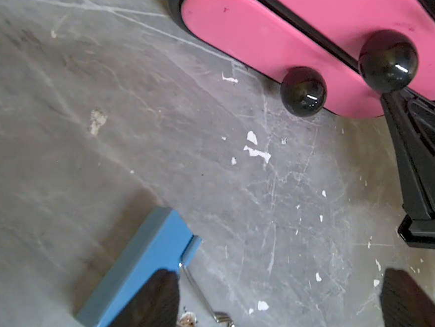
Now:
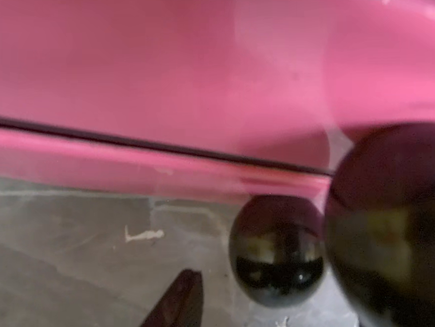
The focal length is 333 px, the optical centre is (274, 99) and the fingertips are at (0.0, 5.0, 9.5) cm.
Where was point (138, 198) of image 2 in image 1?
[227, 60]
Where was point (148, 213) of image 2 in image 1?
[231, 69]
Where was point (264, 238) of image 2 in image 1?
[303, 83]
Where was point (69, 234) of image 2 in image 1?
[199, 67]
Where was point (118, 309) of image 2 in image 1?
[220, 109]
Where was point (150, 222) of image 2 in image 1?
[232, 74]
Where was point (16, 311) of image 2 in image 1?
[180, 95]
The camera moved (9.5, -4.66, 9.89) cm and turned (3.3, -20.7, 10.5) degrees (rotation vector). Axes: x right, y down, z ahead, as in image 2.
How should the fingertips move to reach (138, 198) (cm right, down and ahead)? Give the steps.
Match in image 1: (227, 60)
Lens distortion: small
With the camera's turn undone = (227, 60) rotated by (-3.3, 20.7, -10.5) degrees = (343, 77)
Shift in x = 343 − 138 = 205 px
Pixels from centre = 343 − 274 = 69 px
Depth = (focal length × move right − pixels from centre × move ahead) ÷ shift = (333 × 9.5 − 69 × 9.89) ÷ 205 = (3163.5 − 682.41) ÷ 205 = 2481.09 ÷ 205 = 12.1 cm
Right of the camera ≈ -5.0 cm
Down from the camera ≈ 3.4 cm
Offset = (right, down, depth) − fingertips = (-5.0, 3.4, 12.1) − (0.0, 5.0, 9.5) = (-5.0, -1.6, 2.6) cm
Between the fingers? no
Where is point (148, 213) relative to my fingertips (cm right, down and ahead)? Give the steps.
Match in image 1: (231, 69)
Lens distortion: small
With the camera's turn undone = (231, 69) rotated by (-3.3, 20.7, -10.5) degrees = (349, 85)
Shift in x = 349 − 148 = 201 px
Pixels from centre = 349 − 274 = 75 px
Depth = (focal length × move right − pixels from centre × move ahead) ÷ shift = (333 × 9.5 − 75 × 9.89) ÷ 201 = (3163.5 − 741.75) ÷ 201 = 2421.75 ÷ 201 = 12.0 cm
Right of the camera ≈ -4.6 cm
Down from the camera ≈ 3.8 cm
Offset = (right, down, depth) − fingertips = (-4.6, 3.8, 12.0) − (0.0, 5.0, 9.5) = (-4.6, -1.2, 2.5) cm
Between the fingers? no
